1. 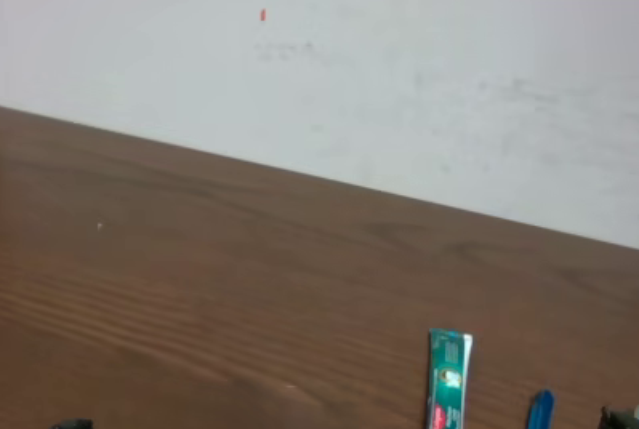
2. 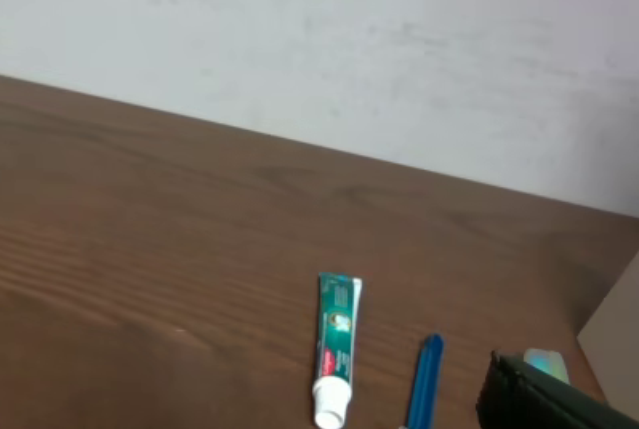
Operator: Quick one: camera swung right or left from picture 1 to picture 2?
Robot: right
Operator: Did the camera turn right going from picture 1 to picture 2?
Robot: yes
